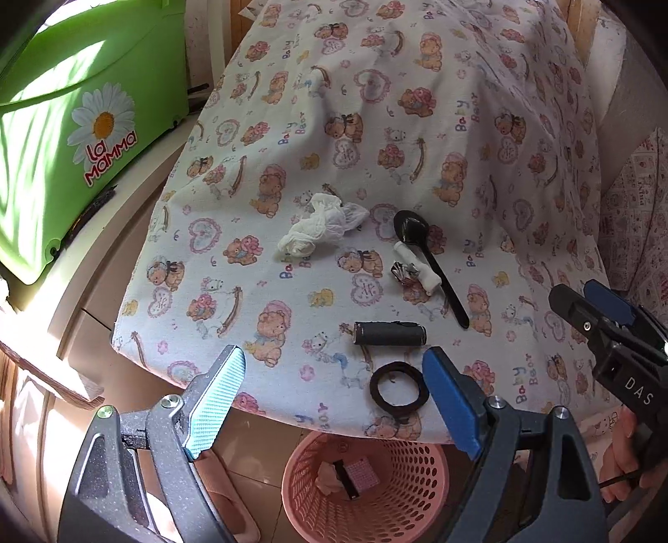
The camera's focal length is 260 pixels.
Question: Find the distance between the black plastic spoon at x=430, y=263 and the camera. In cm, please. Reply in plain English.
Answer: Approximately 20.4 centimetres.

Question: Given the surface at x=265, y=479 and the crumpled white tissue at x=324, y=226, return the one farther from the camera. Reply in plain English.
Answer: The more distant is the surface at x=265, y=479.

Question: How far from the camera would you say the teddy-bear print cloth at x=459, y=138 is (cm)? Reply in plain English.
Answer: Looks like 17.9 centimetres.

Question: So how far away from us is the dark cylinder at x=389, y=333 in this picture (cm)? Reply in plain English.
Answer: The depth is 16.6 centimetres.

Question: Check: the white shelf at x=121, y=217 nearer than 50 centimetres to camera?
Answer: Yes

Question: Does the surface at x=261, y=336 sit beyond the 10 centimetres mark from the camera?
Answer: Yes

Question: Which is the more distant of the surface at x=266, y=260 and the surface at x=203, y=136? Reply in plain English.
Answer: Probably the surface at x=203, y=136.

